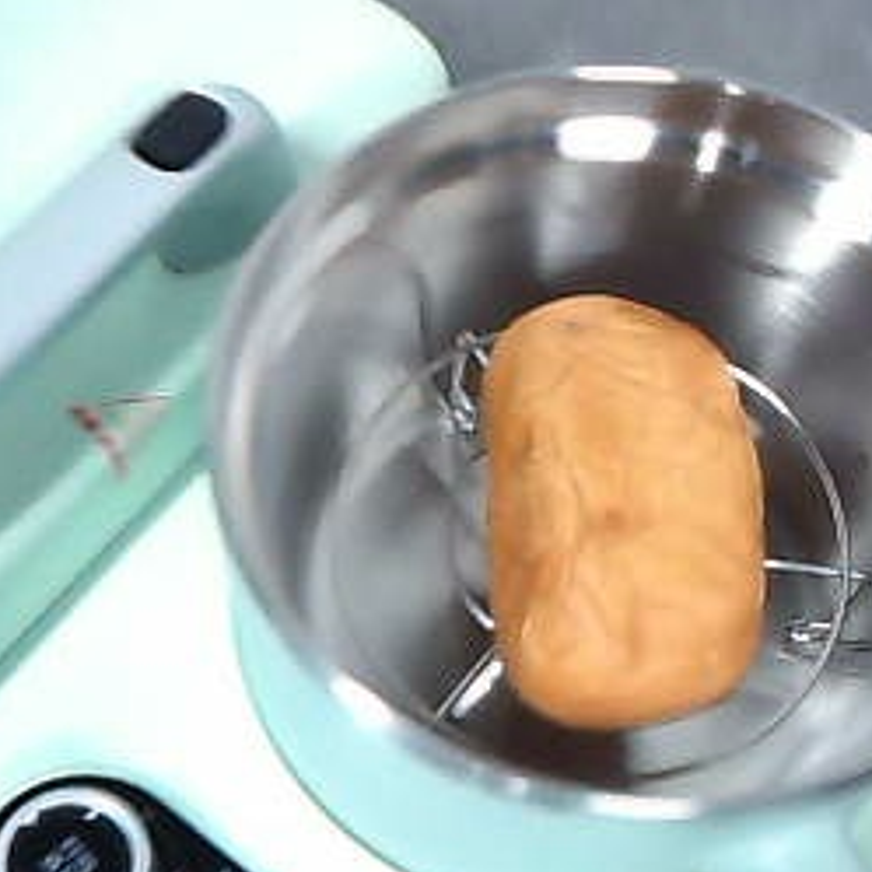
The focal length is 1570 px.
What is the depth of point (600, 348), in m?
0.30
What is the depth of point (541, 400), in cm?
29.6
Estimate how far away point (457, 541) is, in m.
0.34
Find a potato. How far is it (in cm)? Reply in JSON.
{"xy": [628, 478], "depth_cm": 28.6}
